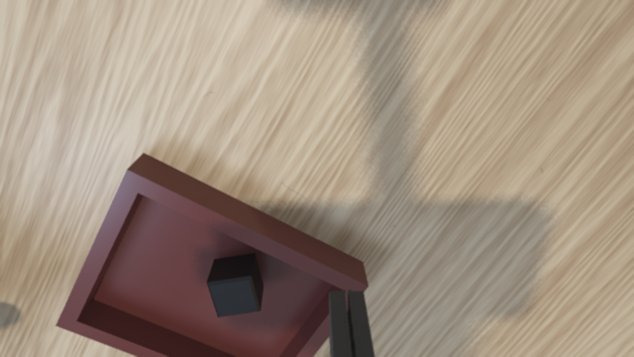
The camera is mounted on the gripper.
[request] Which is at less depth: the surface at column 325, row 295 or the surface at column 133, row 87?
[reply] surface at column 133, row 87
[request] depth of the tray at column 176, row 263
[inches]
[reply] 7.3
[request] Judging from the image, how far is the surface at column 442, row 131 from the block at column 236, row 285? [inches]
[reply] 4.1
